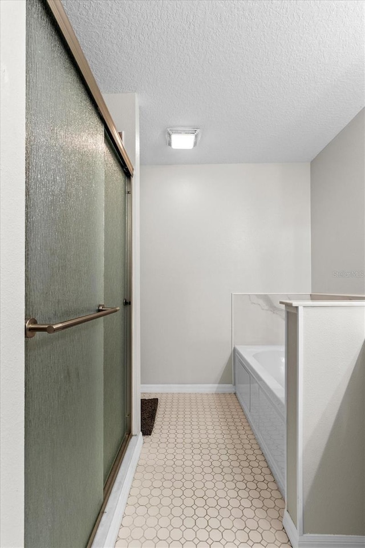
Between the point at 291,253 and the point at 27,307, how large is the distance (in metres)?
3.04

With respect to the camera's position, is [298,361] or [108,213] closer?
[298,361]

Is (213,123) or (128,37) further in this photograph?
(213,123)

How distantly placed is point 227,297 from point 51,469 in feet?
8.76

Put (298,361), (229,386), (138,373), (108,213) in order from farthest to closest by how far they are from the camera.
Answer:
(229,386)
(138,373)
(108,213)
(298,361)

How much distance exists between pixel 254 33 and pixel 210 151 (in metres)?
1.46

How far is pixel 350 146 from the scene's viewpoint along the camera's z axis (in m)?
2.54

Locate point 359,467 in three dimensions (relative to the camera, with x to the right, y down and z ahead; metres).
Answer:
(0.72, 0.79, 1.34)

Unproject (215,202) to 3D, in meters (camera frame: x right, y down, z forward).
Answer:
(0.35, -0.74, 3.43)

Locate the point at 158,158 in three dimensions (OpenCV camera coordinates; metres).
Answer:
(-0.23, -1.14, 3.27)

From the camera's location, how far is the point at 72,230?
42.5 inches

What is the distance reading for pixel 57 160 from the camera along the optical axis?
37.3 inches

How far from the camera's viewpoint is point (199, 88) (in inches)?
83.0

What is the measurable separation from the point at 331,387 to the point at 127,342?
49.7 inches

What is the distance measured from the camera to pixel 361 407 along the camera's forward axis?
1.35m

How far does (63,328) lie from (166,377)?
9.01ft

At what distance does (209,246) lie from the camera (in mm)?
3420

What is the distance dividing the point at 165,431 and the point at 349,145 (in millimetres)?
2596

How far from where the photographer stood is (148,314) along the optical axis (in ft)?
11.2

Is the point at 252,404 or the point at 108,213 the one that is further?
the point at 252,404

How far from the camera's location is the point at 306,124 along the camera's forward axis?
2607 millimetres

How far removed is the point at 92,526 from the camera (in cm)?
127

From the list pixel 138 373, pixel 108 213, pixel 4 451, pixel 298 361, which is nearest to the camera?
pixel 4 451
